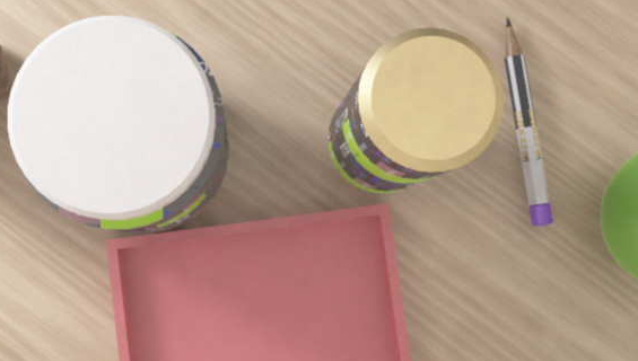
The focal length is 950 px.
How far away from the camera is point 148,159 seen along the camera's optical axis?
340 mm

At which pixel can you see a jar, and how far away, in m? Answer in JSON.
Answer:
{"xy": [119, 125], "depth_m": 0.340}

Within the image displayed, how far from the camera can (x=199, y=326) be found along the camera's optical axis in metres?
0.456

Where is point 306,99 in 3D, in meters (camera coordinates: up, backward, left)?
(0.040, -0.471, 0.006)

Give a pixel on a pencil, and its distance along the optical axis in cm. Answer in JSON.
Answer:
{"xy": [526, 131], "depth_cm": 46.8}

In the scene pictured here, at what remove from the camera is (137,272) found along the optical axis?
45.5 centimetres

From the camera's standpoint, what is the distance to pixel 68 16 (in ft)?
1.525

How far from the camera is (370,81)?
13.32 inches

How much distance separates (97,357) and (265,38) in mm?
176

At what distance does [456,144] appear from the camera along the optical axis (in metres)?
0.339

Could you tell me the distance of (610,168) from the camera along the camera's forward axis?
1.577ft

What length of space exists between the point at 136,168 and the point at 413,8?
19.9 centimetres

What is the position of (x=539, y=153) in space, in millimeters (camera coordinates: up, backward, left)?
(13, -468, -108)

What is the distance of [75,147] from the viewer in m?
0.338

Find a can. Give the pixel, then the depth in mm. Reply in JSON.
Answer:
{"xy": [416, 111], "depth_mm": 338}
